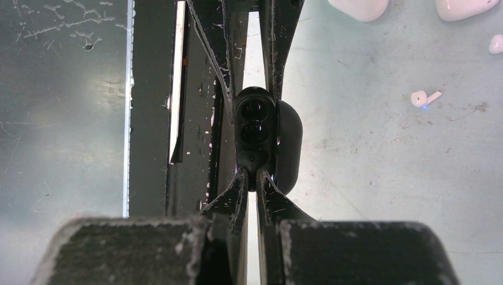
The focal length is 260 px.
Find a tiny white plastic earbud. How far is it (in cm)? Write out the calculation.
Position in the image: (420, 99)
Edge pixels: (411, 98), (436, 98)
Size in the image = 436 - 411 = 25 px
Real size ≈ 2.8 cm
Distance from the camera = focal length * real size / size in the image = 260 * 2.8 / 25 = 29.1 cm
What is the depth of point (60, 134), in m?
0.375
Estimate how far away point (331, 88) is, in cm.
30.0
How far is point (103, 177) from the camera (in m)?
0.370
